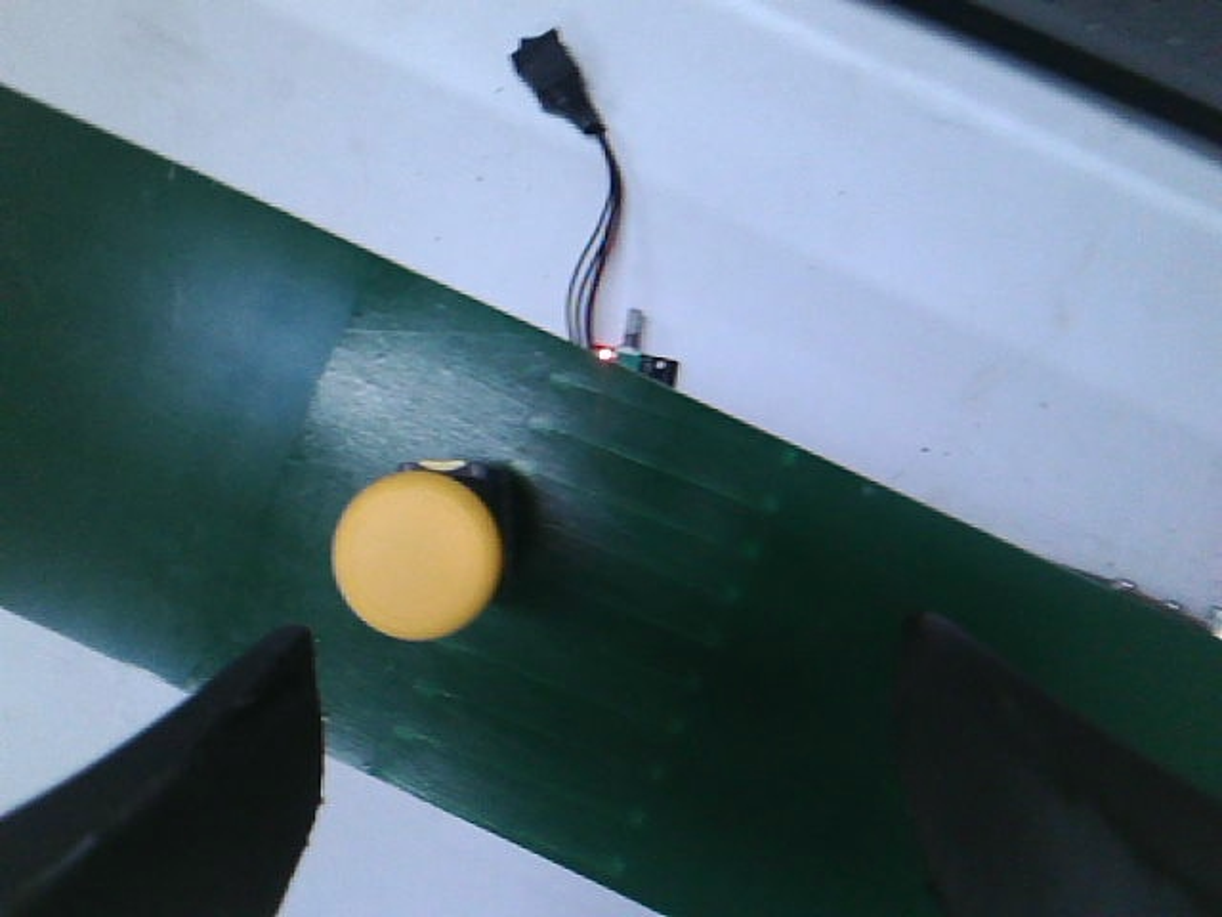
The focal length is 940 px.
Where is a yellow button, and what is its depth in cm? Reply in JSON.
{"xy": [417, 553], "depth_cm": 18.9}
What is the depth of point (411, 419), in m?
0.287
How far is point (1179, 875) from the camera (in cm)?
6.4
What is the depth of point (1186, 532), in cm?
35.0
